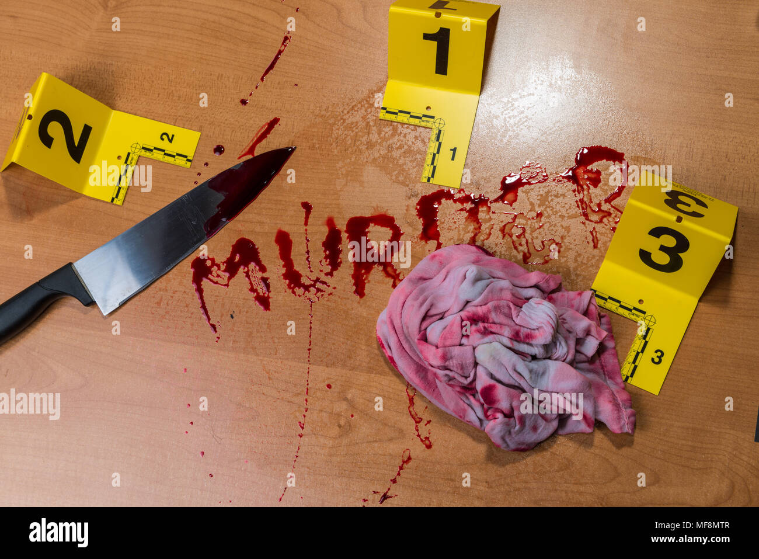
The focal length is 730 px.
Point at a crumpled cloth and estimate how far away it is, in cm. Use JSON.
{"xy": [504, 347], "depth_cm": 56.2}
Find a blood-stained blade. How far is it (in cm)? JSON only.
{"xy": [174, 232], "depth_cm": 60.6}
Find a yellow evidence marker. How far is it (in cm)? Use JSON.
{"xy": [661, 270], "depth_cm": 58.1}
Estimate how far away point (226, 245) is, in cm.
61.5
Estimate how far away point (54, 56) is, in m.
0.640
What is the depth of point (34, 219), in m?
0.625
